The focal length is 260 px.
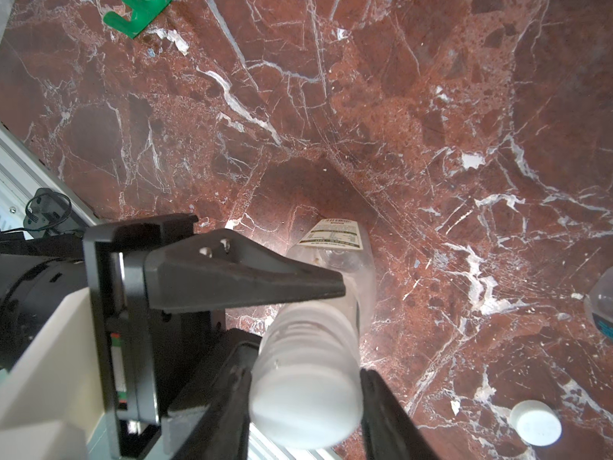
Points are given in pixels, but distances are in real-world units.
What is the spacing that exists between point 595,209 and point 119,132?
0.518 m

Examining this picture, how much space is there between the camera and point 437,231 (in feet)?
0.878

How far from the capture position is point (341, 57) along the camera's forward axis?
0.862ft

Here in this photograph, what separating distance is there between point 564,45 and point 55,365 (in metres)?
0.385

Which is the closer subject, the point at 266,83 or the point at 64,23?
the point at 266,83

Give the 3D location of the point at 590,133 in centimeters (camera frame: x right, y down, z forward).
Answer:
(25.0, -7.9, 23.2)

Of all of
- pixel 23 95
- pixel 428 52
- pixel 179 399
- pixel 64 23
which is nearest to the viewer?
pixel 179 399

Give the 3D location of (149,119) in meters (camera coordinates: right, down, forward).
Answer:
(-0.193, -0.126, 0.315)

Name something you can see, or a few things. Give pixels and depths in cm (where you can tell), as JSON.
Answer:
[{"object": "white bottle cap", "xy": [304, 401], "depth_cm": 8.4}, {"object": "blue label", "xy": [612, 331]}]

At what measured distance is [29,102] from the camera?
34.8 centimetres

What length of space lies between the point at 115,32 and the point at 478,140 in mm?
421

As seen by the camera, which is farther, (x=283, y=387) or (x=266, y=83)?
(x=266, y=83)

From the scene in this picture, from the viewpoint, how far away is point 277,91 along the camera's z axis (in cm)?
28.0

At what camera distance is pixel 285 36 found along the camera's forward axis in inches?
10.64

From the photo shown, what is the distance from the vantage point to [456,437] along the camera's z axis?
11.58 inches

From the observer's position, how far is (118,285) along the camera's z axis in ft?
0.356

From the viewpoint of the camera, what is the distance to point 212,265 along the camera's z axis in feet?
0.347

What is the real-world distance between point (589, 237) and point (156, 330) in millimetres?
354
